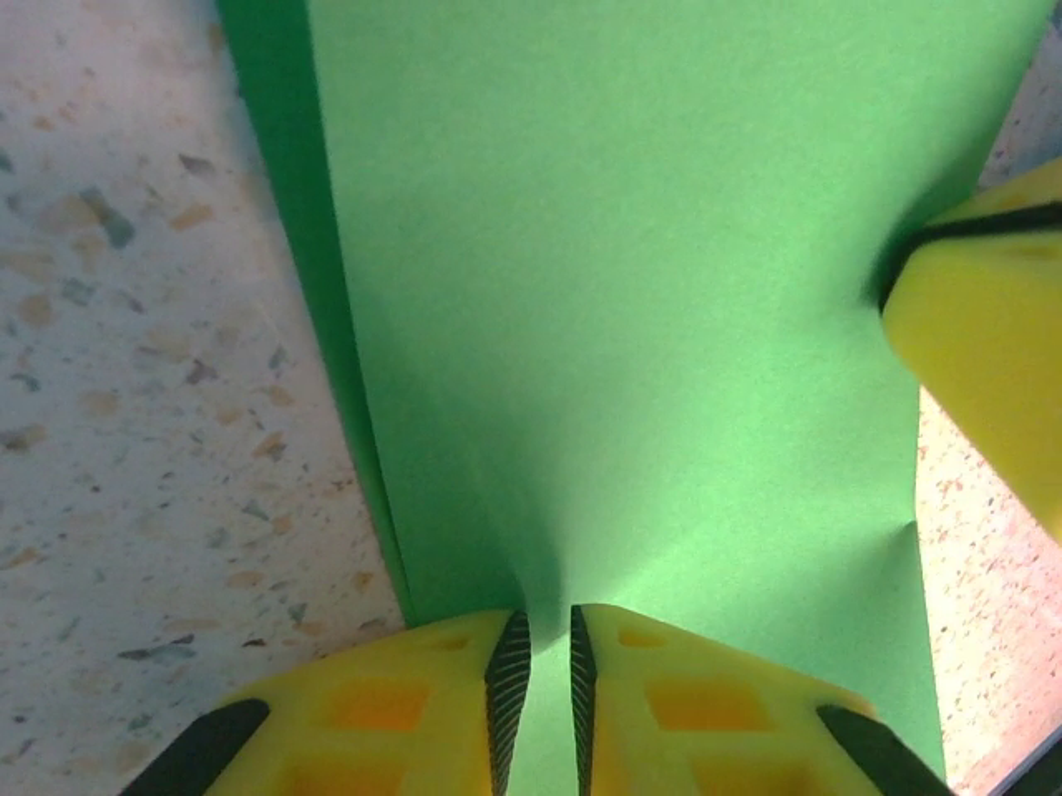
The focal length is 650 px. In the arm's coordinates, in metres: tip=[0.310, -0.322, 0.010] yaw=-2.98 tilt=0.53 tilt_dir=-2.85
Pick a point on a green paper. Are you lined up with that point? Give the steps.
Green paper: pixel (664, 299)
Spot straight below the gripper: (539, 634)
Error right in the picture ~ 0.018 m
Error up in the picture ~ 0.047 m
Picture right, in the arm's axes = (cos(yaw), sin(yaw)) = (cos(-2.98), sin(-2.98)) = (-0.987, -0.161)
Picture up, in the arm's axes = (-sin(yaw), cos(yaw)) = (0.161, -0.987)
Move = error right * picture right + error up * picture up = 0.018 * (-0.987, -0.161) + 0.047 * (0.161, -0.987) = (-0.010, -0.049) m
New position = tip + move = (0.310, -0.322) + (-0.010, -0.049) = (0.300, -0.371) m
Distance to move = sqrt((-0.010)**2 + (-0.049)**2) = 0.050 m
Lined up (within 0.02 m)? 0.050 >= 0.02, so no
